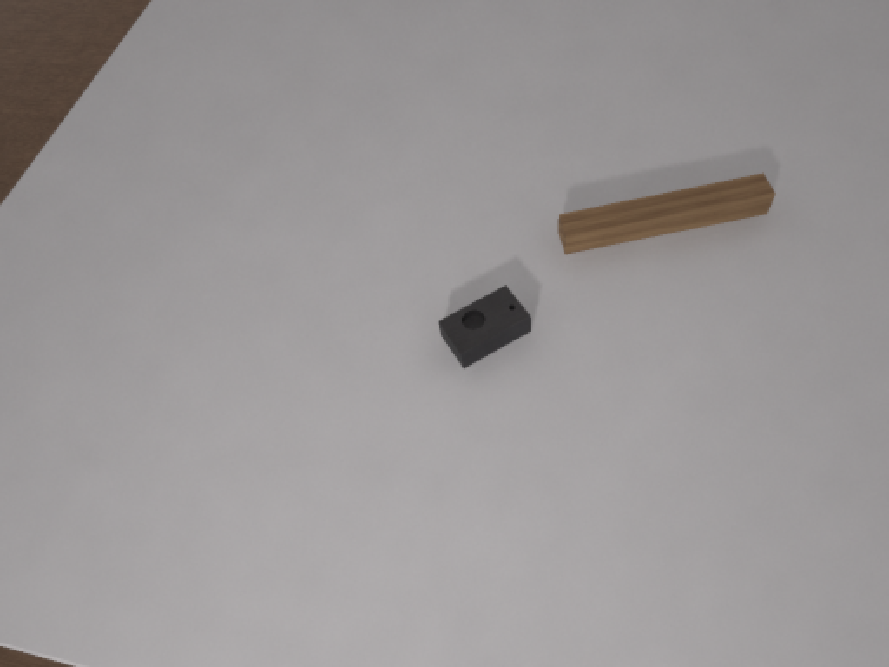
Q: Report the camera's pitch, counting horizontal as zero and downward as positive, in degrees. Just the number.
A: 57
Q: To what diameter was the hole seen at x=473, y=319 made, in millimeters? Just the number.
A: 18
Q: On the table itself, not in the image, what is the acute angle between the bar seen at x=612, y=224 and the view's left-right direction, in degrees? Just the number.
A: 9
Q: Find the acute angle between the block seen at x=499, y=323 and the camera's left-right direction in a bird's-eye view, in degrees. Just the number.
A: 29
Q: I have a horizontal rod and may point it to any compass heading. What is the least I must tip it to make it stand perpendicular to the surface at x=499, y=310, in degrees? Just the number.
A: 90
